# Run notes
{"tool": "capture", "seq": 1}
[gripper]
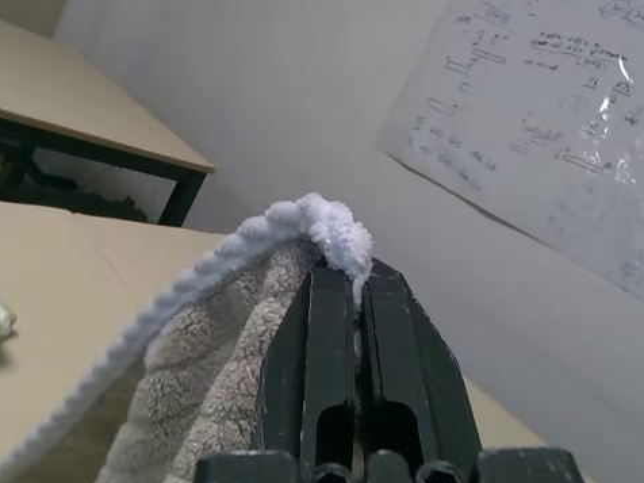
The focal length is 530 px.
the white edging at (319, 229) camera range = 11 centimetres.
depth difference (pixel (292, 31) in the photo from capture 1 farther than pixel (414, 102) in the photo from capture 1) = 31 centimetres.
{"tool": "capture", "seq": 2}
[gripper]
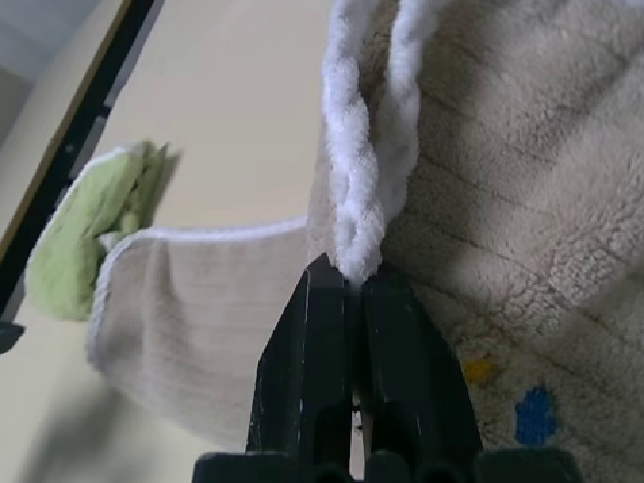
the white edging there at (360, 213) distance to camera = 11 centimetres.
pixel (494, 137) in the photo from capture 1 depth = 147 centimetres.
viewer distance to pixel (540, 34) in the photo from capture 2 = 12 centimetres.
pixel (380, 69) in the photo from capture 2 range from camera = 13 centimetres.
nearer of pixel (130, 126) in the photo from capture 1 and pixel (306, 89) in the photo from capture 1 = Pixel (130, 126) in the photo from capture 1.
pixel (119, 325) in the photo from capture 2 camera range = 38 centimetres.
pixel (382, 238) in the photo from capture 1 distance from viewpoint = 167 centimetres.
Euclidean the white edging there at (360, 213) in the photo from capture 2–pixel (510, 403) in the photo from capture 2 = 5 centimetres.
